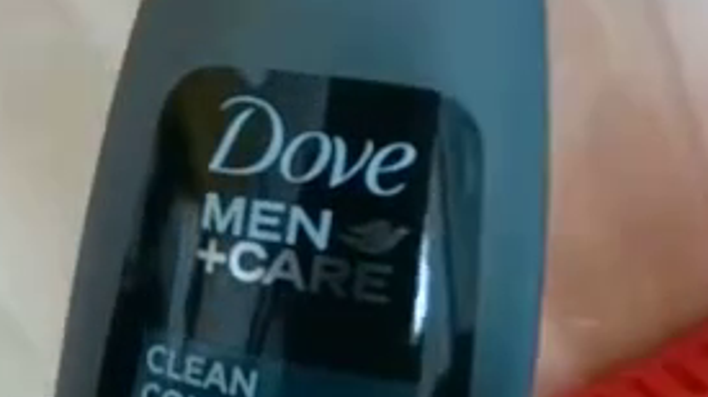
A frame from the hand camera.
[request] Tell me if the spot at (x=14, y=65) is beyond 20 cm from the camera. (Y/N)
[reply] N.
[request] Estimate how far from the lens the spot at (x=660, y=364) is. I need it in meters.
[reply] Around 0.178 m.
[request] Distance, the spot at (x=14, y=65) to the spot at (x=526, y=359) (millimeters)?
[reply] Around 92 mm.
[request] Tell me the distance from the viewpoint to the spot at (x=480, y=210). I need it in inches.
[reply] Around 2.7 in.
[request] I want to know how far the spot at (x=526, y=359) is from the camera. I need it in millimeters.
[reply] Around 75 mm.
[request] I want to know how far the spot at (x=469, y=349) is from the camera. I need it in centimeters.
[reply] Around 7.0 cm.
